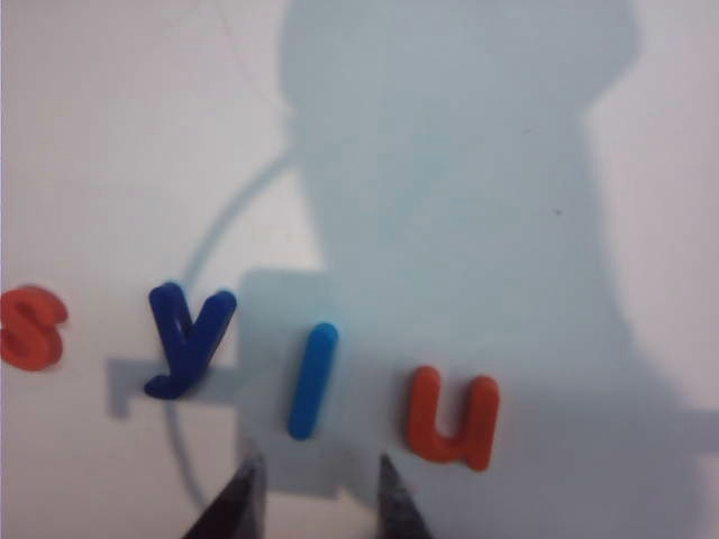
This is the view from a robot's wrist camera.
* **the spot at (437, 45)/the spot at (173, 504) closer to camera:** the spot at (437, 45)
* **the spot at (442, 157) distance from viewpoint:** 12.6 cm
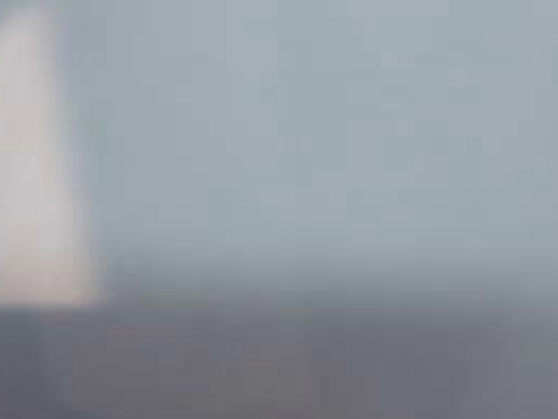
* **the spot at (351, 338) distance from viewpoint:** 9.9 cm
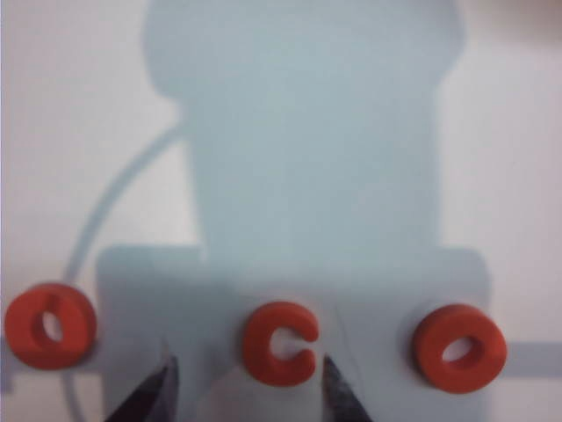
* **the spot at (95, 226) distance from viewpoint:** 11.6 cm
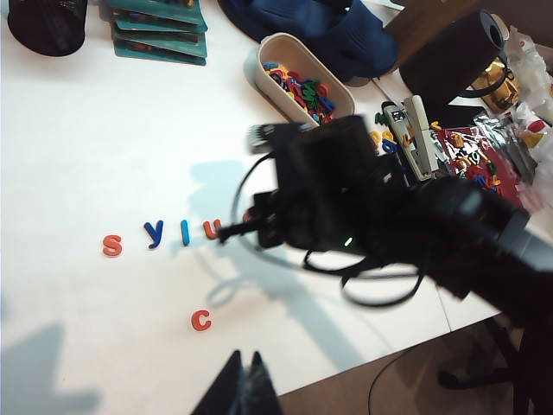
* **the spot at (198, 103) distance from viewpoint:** 57.5 cm
